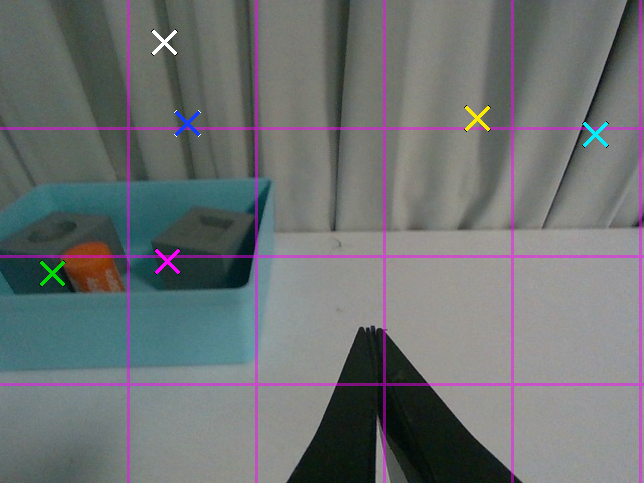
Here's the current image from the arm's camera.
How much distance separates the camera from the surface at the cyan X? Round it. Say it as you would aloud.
fifty-three centimetres
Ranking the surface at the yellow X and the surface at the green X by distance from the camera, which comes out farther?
the surface at the yellow X
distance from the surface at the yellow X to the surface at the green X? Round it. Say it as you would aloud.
fifty-five centimetres
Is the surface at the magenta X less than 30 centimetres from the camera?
no
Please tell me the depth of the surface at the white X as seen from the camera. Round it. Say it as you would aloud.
forty-six centimetres
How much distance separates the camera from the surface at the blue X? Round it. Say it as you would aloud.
fifty-one centimetres
